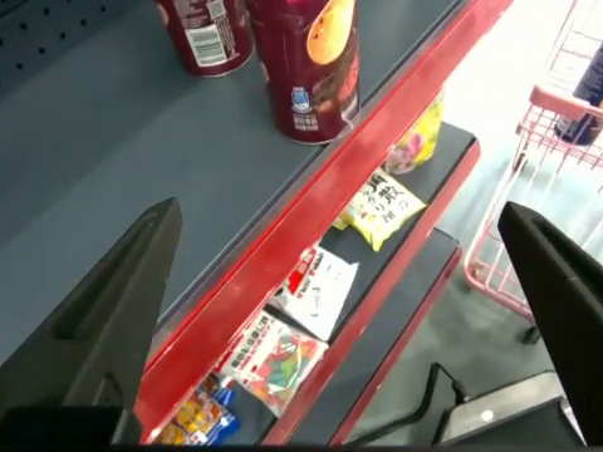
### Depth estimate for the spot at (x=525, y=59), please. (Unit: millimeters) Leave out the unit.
1597

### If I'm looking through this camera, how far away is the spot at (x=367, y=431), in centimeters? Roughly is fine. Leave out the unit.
100

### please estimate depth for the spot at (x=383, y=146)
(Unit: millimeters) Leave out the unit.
330

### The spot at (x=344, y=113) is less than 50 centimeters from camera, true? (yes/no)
yes

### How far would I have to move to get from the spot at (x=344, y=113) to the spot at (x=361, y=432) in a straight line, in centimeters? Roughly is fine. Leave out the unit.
93

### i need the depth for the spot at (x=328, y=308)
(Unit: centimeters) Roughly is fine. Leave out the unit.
66

